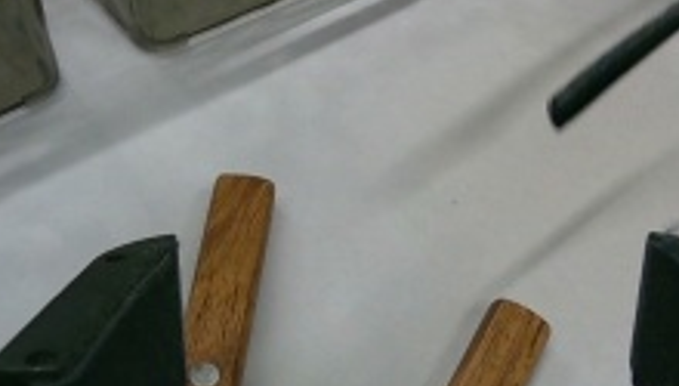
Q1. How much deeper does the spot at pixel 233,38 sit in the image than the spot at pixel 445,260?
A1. 43 mm

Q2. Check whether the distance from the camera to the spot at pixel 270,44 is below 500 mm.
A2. Yep

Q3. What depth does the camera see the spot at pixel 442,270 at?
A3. 182 mm

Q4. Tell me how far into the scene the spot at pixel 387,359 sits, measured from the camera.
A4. 163 mm

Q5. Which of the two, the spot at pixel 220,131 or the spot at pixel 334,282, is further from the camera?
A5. The spot at pixel 220,131

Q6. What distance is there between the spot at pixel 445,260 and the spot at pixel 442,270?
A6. 3 mm

